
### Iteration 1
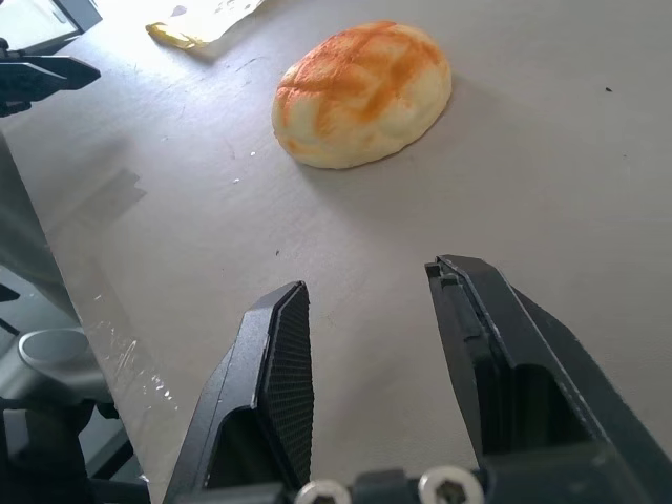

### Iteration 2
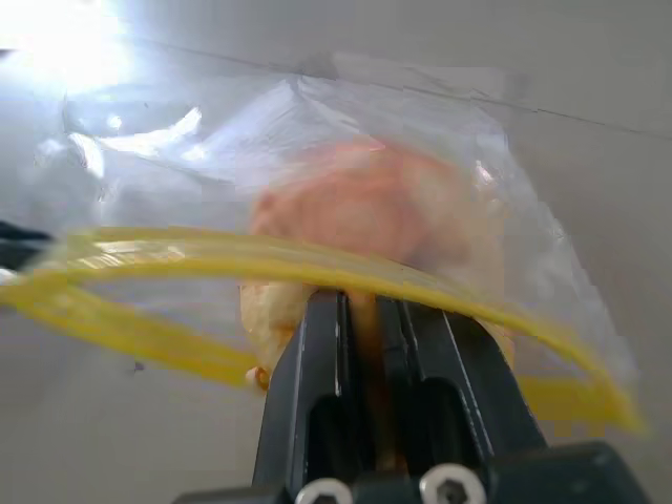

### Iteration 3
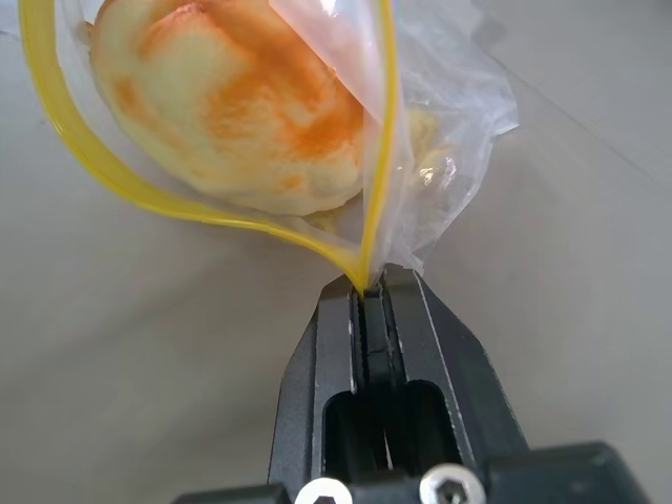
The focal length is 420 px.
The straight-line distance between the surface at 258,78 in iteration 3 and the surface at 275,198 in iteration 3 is 2.8 cm.
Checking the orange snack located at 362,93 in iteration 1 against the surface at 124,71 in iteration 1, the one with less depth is the orange snack located at 362,93 in iteration 1.
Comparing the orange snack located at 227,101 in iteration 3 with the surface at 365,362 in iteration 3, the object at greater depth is the orange snack located at 227,101 in iteration 3.
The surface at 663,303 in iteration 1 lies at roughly 11.0 cm from the camera.
